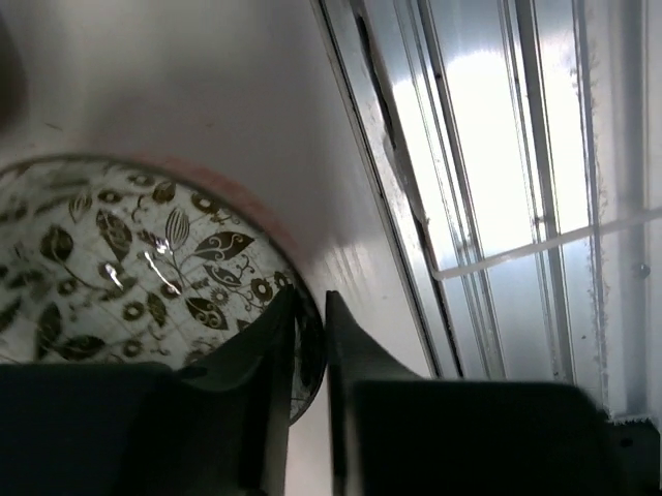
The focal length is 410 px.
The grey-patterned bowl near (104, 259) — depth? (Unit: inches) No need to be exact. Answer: About 6 inches
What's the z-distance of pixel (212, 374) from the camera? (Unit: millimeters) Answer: About 72 millimeters
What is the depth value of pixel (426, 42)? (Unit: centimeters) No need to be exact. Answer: About 13 centimeters
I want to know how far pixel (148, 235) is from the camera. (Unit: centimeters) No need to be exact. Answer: About 15 centimeters
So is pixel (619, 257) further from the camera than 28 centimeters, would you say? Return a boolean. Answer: False
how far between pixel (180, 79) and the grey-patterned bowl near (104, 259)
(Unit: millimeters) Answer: About 73 millimeters
